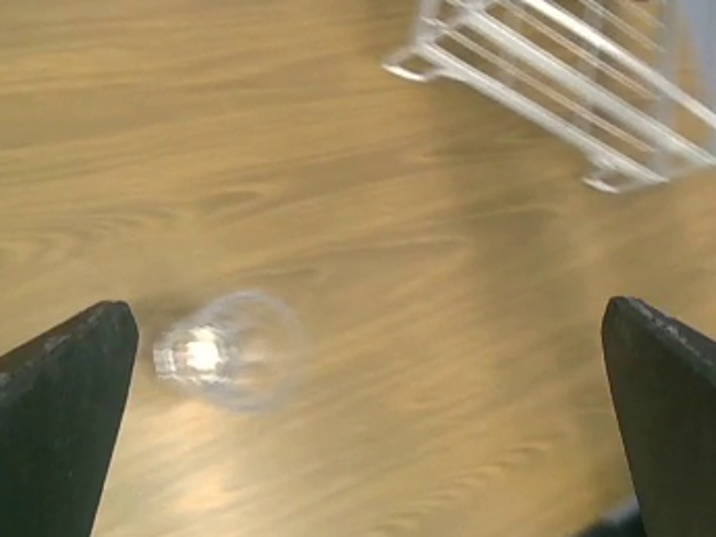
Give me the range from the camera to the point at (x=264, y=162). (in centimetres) 53.1
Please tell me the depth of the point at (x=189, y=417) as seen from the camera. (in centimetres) 48.1
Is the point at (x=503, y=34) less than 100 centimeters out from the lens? yes
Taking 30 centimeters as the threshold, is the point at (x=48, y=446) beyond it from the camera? no
